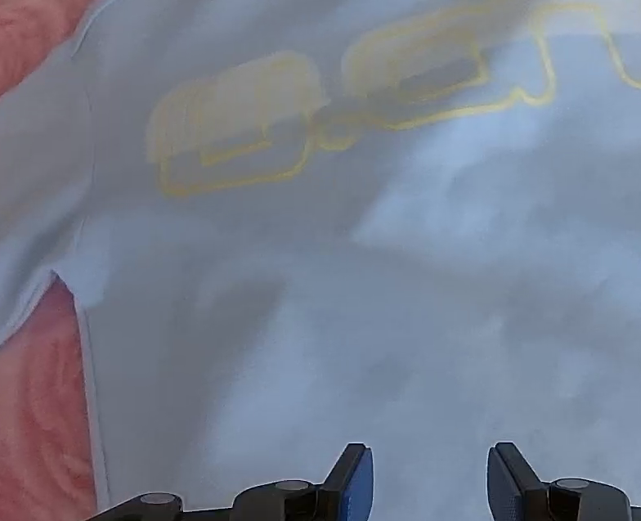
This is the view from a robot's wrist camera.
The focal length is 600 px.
| 3D dist pixel x=585, y=37 to pixel x=404, y=131 | 11.5 cm |
| pixel x=358, y=113–pixel x=64, y=397 distance | 21.7 cm |
| sensor-to-pixel x=585, y=37 distance | 29.8 cm |
